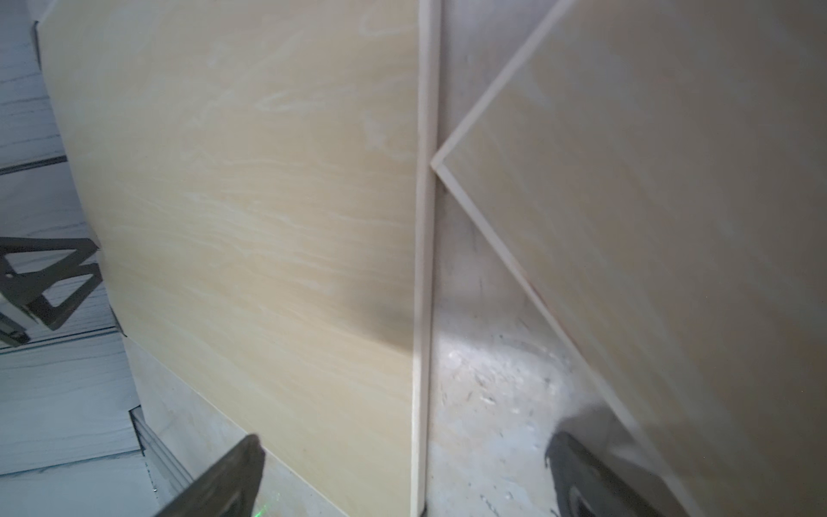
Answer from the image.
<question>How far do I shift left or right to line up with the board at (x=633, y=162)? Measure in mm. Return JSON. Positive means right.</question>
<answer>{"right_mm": 52}</answer>
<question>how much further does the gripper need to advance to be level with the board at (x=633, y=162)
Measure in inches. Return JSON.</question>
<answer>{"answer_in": 0.3}</answer>
